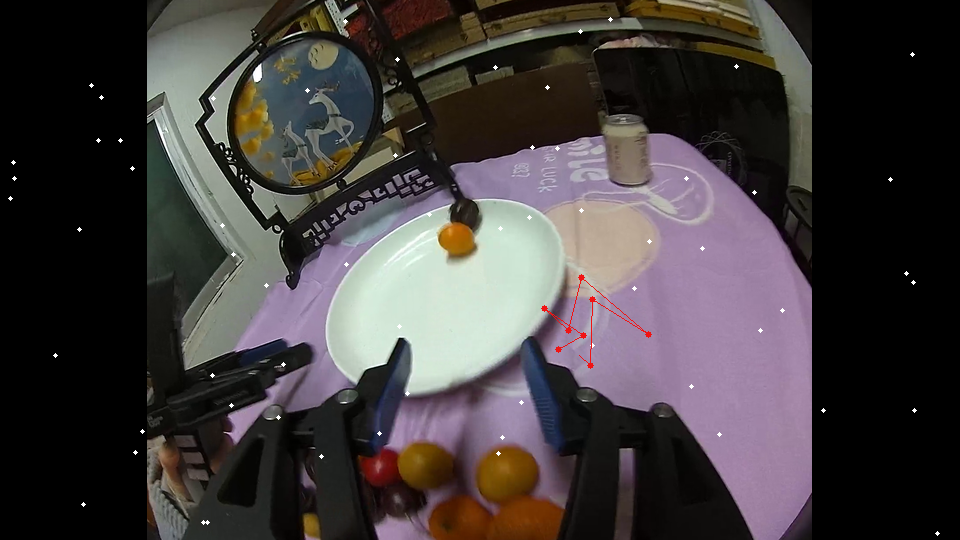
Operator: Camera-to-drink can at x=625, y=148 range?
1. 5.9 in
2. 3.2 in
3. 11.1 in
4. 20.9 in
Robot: 3
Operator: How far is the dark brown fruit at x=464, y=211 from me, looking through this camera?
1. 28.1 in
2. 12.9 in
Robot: 2
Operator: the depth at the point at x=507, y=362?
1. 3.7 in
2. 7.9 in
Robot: 2
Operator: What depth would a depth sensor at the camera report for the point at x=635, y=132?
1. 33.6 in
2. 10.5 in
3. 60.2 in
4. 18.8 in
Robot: 2
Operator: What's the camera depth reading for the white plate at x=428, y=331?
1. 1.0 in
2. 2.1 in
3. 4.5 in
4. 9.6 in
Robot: 4
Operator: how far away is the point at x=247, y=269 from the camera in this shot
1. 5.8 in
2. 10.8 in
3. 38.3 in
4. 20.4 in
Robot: 3
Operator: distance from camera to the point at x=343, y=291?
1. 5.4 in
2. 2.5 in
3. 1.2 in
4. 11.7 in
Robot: 4
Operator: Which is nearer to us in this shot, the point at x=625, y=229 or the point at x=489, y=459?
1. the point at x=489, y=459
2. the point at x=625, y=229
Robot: 1
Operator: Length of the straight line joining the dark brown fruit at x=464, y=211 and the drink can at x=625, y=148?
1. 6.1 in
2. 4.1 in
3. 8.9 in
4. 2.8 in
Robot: 3
